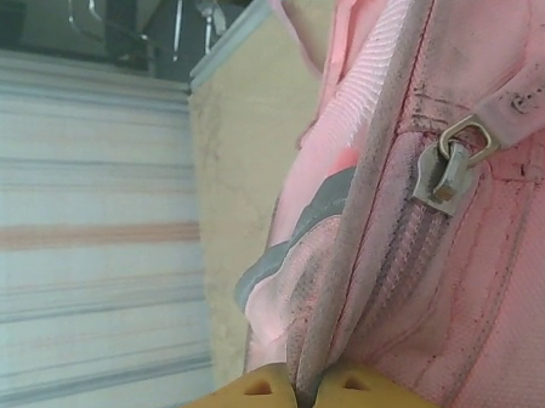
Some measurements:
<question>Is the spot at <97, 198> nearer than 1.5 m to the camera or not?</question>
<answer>Yes.</answer>
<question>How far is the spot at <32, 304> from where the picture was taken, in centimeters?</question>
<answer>70.3 cm.</answer>
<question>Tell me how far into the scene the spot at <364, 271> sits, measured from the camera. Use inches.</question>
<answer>I'd say 3.2 in.</answer>
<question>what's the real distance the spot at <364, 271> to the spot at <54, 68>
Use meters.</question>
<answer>I get 0.805 m.</answer>
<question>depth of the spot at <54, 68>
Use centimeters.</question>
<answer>Estimated at 77.0 cm.</answer>
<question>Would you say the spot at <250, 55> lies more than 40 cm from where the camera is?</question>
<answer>Yes.</answer>
